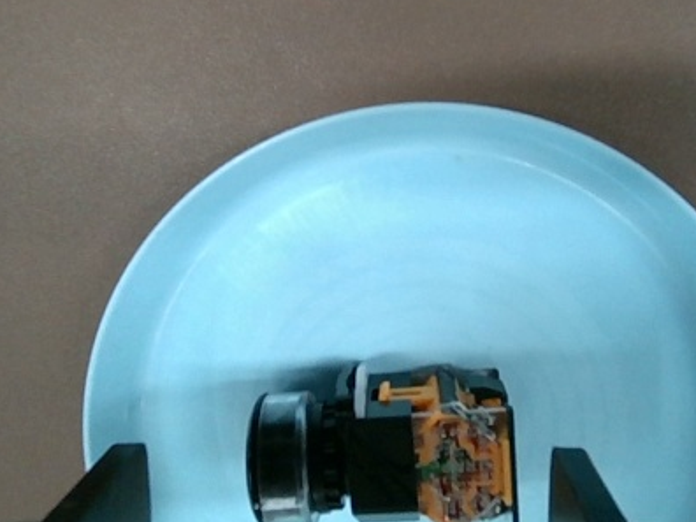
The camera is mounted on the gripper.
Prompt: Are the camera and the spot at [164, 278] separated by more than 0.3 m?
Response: no

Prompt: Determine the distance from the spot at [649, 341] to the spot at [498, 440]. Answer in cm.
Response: 5

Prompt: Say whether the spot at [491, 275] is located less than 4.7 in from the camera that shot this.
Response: no

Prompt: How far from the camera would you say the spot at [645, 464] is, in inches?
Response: 7

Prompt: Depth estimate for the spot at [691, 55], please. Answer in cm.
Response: 17

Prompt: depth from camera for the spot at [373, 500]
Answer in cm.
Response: 17

